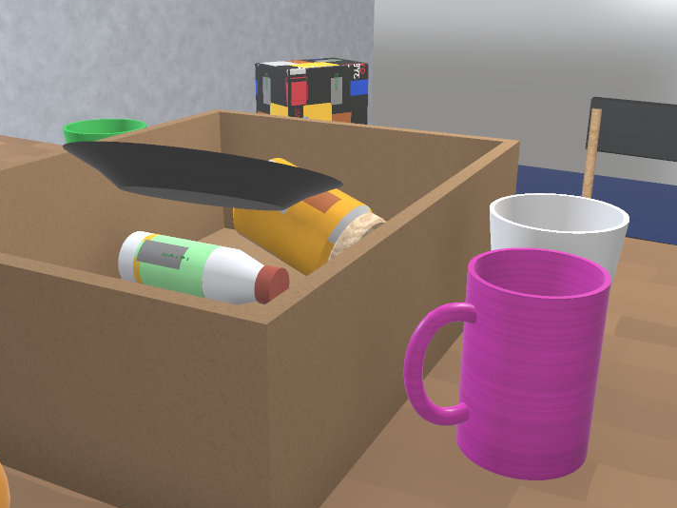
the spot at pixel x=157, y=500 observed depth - 38.2 cm.
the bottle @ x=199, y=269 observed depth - 60.6 cm.
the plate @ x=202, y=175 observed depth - 48.1 cm.
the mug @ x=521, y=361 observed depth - 39.9 cm.
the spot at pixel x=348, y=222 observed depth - 61.6 cm.
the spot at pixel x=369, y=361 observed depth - 42.7 cm.
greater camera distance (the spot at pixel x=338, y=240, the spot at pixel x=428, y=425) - The spot at pixel x=338, y=240.
